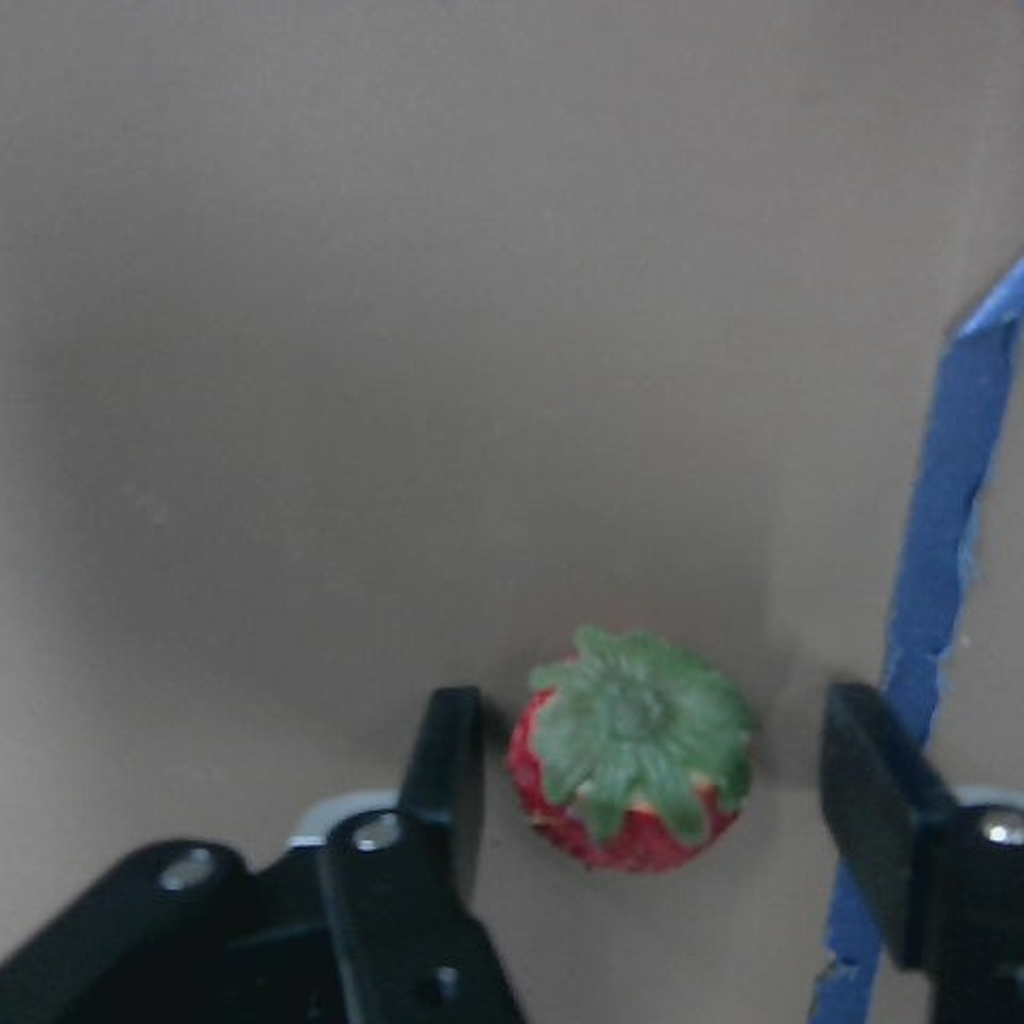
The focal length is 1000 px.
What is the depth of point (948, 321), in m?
0.131
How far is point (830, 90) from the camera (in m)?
0.121
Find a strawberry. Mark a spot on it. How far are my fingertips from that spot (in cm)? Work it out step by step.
Where the fingertips would meet: at (652, 750), depth: about 15.9 cm
Strawberry: at (628, 758), depth: about 13.0 cm
Forward = object depth - fingertip depth = 13.0 - 15.9 = -2.9 cm
Right of the fingertips: about -0.5 cm
Down from the fingertips: about -0.6 cm
Distance = sqrt(forward^2 + right^2 + down^2) = sqrt((-2.9)^2 + (-0.5)^2 + (-0.6)^2) = 3.0 cm
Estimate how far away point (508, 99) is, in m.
0.123
